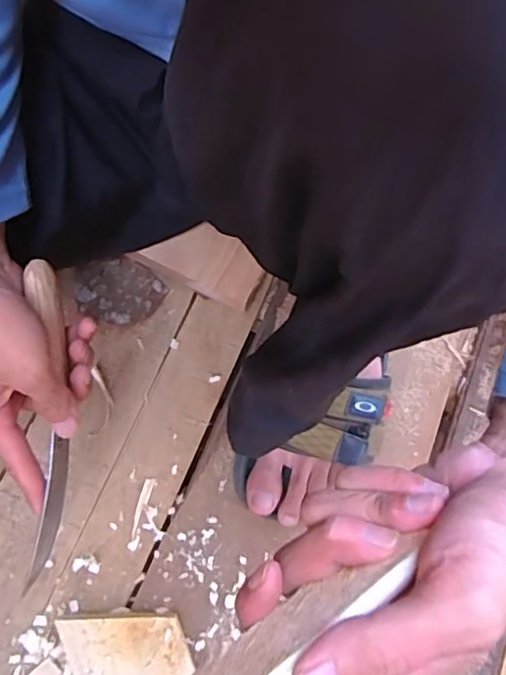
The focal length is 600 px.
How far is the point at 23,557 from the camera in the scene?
524 millimetres

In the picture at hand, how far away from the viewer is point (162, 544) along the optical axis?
1.743ft

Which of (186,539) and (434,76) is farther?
(186,539)

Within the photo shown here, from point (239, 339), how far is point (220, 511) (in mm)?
155

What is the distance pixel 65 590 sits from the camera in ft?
1.70

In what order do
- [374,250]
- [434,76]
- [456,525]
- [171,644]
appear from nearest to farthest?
1. [434,76]
2. [374,250]
3. [456,525]
4. [171,644]

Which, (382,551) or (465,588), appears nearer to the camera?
(465,588)

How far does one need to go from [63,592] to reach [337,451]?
0.26m

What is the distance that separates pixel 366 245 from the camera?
0.503 feet

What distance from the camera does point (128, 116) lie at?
0.43 meters

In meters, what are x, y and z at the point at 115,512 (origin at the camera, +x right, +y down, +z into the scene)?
(-0.120, 0.151, 0.536)

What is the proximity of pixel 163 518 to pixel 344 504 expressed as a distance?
312 mm

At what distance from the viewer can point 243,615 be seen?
0.24 metres

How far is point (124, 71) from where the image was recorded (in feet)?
1.35

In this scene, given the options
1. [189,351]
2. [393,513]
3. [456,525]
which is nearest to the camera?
[456,525]

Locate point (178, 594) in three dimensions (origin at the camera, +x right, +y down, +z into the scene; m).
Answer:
(-0.062, 0.212, 0.518)

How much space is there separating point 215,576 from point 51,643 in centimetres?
14.2

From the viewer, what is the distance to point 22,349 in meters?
0.35

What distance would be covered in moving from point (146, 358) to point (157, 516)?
0.458 ft

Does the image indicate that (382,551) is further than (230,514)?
No

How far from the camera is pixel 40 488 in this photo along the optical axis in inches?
15.81

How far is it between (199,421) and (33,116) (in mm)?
297

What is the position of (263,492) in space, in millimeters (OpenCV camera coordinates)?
(9, 128, 514)
